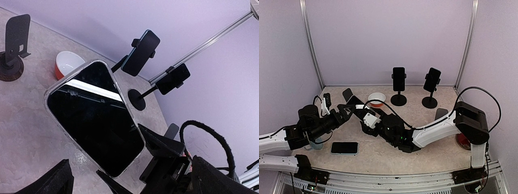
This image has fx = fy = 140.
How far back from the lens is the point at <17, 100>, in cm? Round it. 25
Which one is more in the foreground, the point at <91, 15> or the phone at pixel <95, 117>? phone at pixel <95, 117>
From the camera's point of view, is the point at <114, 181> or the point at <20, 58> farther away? point at <20, 58>
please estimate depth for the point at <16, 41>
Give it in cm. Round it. 21
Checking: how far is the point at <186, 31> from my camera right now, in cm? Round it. 70
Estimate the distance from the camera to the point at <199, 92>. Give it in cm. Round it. 81
